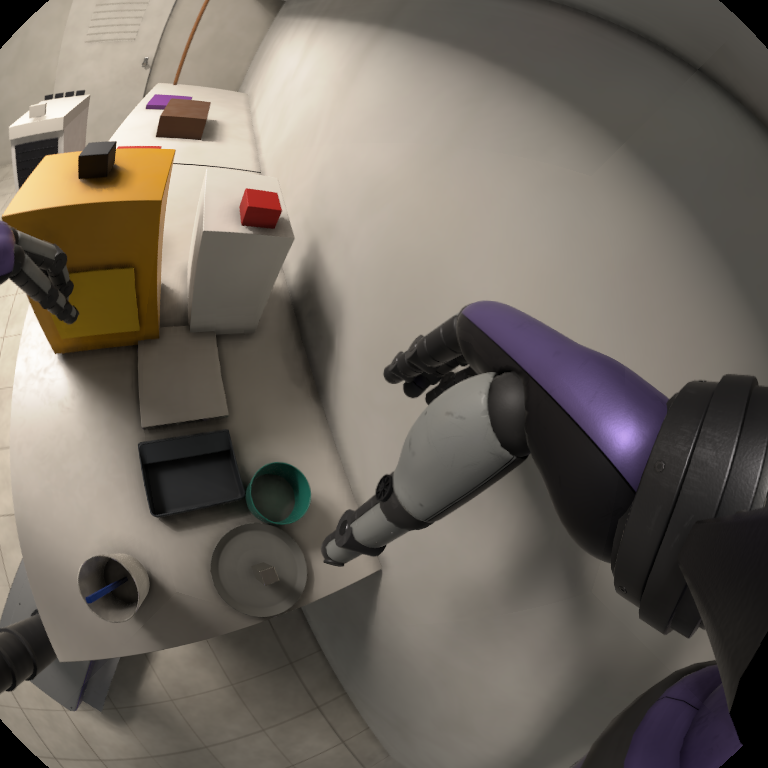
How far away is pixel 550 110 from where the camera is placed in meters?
0.222

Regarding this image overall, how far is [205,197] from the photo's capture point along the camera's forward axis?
39.9cm

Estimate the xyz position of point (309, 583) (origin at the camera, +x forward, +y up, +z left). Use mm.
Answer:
(493, -384, 143)

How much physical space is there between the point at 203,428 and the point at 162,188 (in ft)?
1.411

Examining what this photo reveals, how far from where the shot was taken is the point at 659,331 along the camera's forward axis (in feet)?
0.656

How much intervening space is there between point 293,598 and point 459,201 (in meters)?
0.697

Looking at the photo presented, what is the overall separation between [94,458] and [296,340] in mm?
537

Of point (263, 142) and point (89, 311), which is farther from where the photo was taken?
point (263, 142)

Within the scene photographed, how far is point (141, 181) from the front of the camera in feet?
0.881

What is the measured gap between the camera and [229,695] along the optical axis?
76.1cm

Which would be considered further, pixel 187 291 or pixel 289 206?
pixel 289 206

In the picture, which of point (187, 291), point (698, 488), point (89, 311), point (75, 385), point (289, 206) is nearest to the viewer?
point (698, 488)

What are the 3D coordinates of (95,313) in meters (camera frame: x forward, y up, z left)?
(0.359, 0.123, 0.505)

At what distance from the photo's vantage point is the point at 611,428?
0.074 m

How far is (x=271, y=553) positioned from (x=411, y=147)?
0.748 meters

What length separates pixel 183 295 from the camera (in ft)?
1.989

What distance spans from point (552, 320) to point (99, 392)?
0.746 m

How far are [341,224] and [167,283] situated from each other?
0.448 meters

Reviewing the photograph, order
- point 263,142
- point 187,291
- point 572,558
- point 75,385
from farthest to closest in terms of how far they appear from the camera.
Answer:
1. point 263,142
2. point 187,291
3. point 75,385
4. point 572,558

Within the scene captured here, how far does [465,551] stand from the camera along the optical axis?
16.09 inches

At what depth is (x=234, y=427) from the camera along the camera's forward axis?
0.559 metres

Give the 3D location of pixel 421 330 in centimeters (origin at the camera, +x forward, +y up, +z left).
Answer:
(43.8, 7.8, -5.4)

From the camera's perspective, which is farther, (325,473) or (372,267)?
(325,473)
